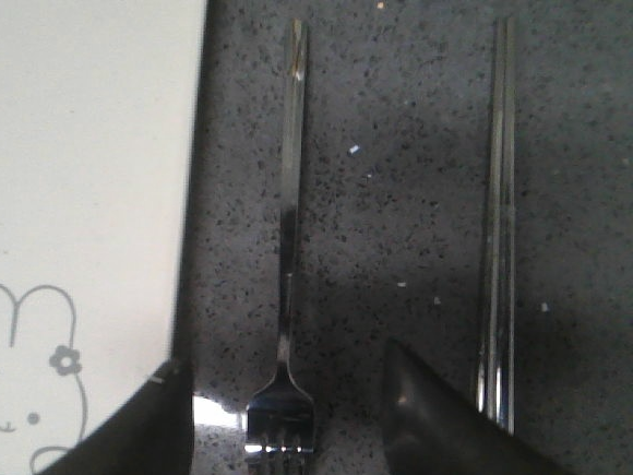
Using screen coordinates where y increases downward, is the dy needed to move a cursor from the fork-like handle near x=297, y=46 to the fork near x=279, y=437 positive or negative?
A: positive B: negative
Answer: A: positive
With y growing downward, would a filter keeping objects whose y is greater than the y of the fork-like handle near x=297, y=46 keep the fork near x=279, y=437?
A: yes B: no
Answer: A: yes
